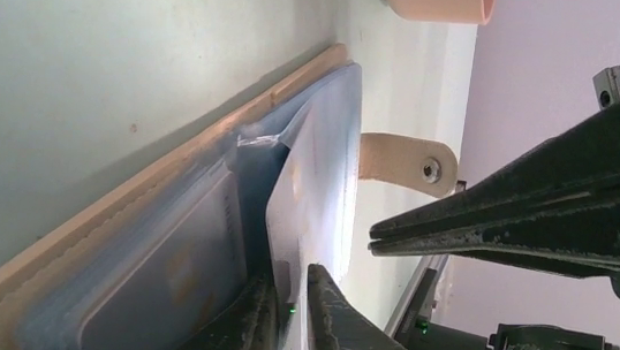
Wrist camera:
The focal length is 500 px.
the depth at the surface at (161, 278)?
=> ~98 millimetres
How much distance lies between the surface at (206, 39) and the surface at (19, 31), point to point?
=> ~47 millimetres
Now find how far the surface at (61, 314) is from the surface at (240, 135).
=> ~62 millimetres
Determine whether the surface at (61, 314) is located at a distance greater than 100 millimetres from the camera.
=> no
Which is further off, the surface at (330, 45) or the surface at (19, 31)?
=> the surface at (330, 45)
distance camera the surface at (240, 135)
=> ~126 millimetres
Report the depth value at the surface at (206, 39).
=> ~115 millimetres
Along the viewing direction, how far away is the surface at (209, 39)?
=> ~115 millimetres
